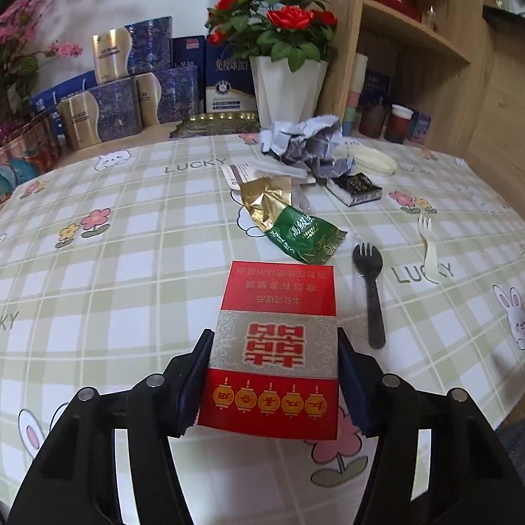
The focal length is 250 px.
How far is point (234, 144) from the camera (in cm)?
38.8
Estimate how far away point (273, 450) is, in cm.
11.8
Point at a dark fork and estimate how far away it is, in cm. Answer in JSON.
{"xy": [368, 261], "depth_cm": 22.1}
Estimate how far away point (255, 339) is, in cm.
10.1
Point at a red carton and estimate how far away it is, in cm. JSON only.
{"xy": [272, 376], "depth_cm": 9.0}
